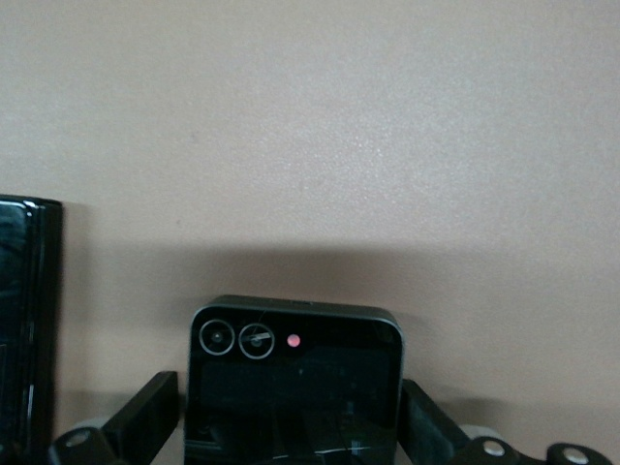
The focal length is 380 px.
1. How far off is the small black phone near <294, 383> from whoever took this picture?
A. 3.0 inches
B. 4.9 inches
B. 4.9 inches
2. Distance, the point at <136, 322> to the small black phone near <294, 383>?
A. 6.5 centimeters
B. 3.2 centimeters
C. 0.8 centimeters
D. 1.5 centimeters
A. 6.5 centimeters
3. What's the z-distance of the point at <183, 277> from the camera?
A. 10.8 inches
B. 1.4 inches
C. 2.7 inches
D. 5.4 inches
D. 5.4 inches
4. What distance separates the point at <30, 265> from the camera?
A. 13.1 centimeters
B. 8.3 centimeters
A. 13.1 centimeters
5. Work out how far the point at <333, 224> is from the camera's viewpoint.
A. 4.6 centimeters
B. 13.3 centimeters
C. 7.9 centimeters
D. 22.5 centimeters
B. 13.3 centimeters
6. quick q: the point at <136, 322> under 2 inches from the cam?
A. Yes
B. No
B. No
